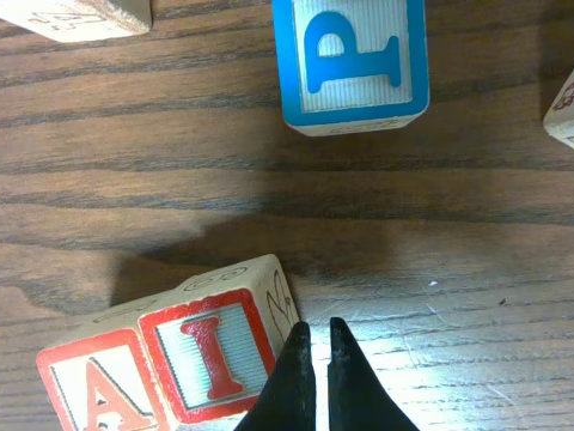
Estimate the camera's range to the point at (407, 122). approx. 10 centimetres
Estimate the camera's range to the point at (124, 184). approx. 12 centimetres
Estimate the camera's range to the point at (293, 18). approx. 8 centimetres
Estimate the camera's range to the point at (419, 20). approx. 7 centimetres
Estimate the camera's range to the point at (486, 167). approx. 10 centimetres
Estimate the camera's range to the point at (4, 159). approx. 13 centimetres
